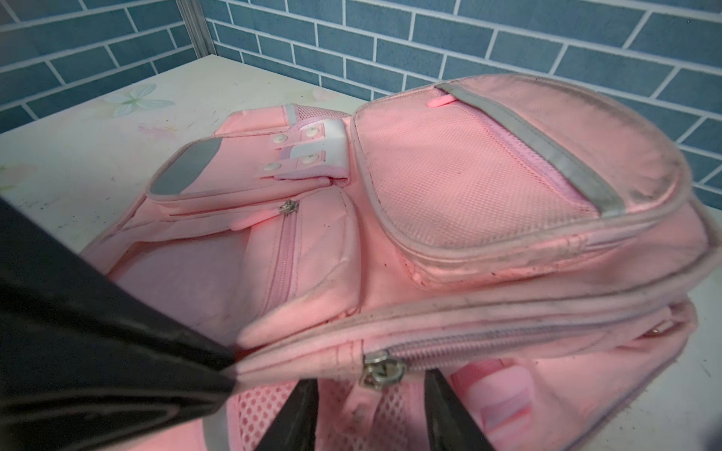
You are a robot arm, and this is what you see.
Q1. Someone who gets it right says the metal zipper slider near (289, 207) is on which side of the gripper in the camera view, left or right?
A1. Left.

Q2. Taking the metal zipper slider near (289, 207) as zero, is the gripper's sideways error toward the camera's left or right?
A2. Right.

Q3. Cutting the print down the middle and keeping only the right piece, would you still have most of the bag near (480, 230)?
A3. Yes.

